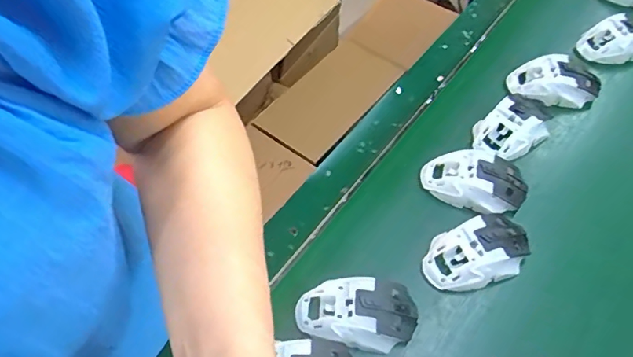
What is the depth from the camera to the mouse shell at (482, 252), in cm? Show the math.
Opposite edges: (421, 271), (526, 233)
Actual size across the view ≈ 11.6 cm
Size in pixels = √((526 − 421)² + (271 − 233)²) = 112 px
Focal length ≈ 490 px
Distance = focal length × actual size ÷ size in pixels = 490 × 11.6 ÷ 112 = 50.8 cm
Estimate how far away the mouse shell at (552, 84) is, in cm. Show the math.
Opposite edges: (505, 77), (600, 88)
Actual size across the view ≈ 12.3 cm
Size in pixels = √((600 − 505)² + (88 − 77)²) = 96 px
Distance = focal length × actual size ÷ size in pixels = 490 × 12.3 ÷ 96 = 62.8 cm
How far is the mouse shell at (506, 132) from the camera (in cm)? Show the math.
Opposite edges: (487, 151), (540, 102)
Actual size across the view ≈ 8.7 cm
Size in pixels = √((540 − 487)² + (151 − 102)²) = 72 px
Distance = focal length × actual size ÷ size in pixels = 490 × 8.7 ÷ 72 = 59.2 cm
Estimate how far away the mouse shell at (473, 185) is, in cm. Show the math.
Opposite edges: (421, 168), (526, 194)
Actual size across the view ≈ 12.4 cm
Size in pixels = √((526 − 421)² + (194 − 168)²) = 108 px
Distance = focal length × actual size ÷ size in pixels = 490 × 12.4 ÷ 108 = 56.3 cm
